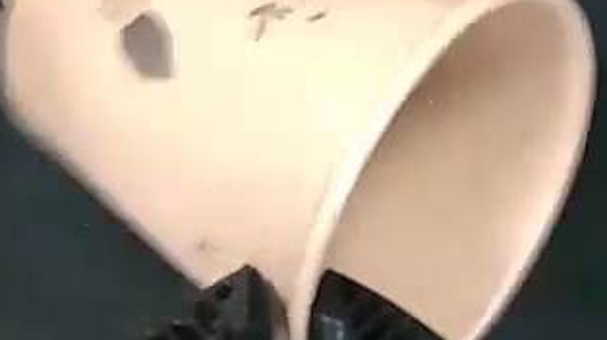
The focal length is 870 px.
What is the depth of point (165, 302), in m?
0.240
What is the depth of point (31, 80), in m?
0.188
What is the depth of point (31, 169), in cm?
22.6
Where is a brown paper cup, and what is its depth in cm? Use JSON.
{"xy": [300, 111], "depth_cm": 13.4}
